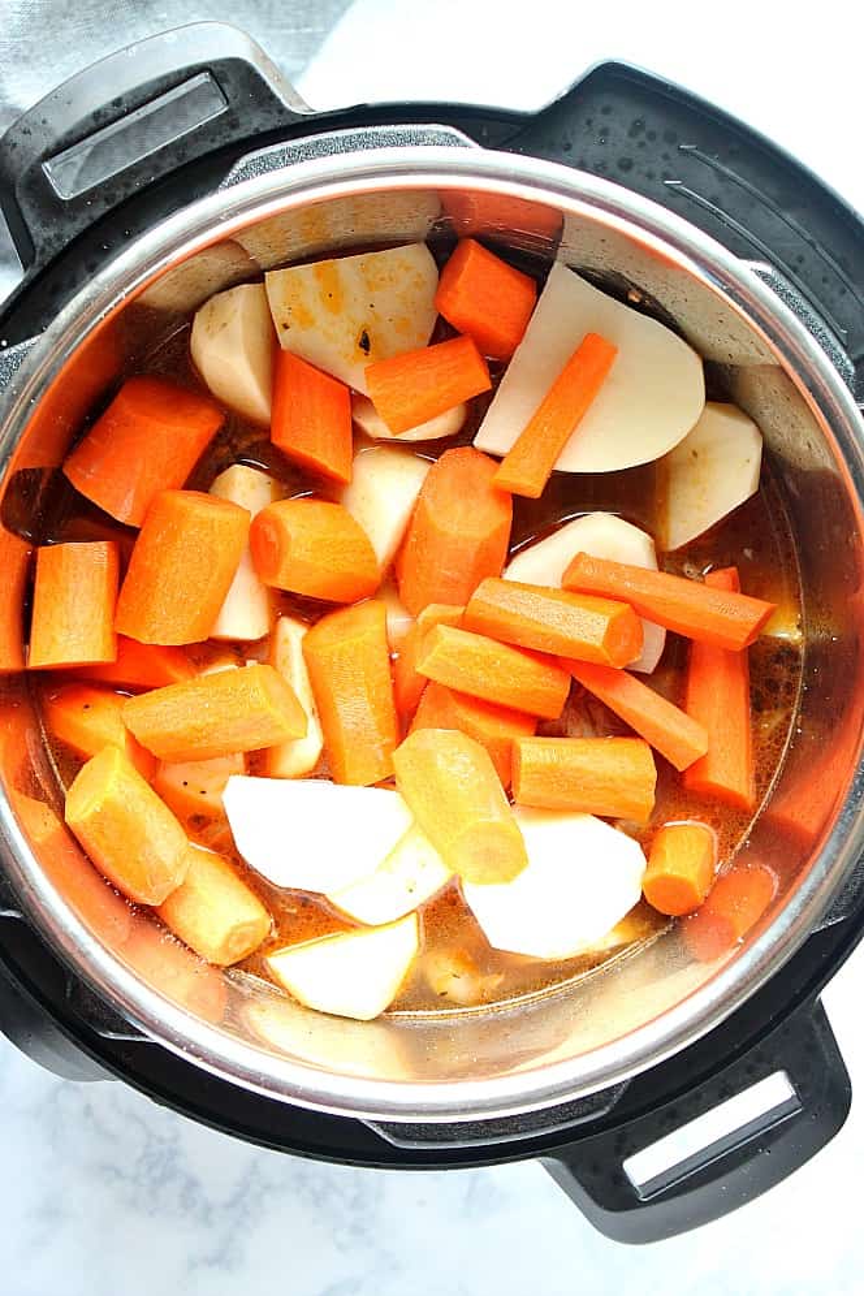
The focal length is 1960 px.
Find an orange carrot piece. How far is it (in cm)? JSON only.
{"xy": [721, 716], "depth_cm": 53.4}
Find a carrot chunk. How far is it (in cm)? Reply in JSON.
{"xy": [354, 692], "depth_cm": 52.5}
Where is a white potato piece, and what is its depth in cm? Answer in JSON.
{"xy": [625, 396], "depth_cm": 52.2}
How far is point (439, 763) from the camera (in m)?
0.52
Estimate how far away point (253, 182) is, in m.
0.46
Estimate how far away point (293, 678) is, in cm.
53.1
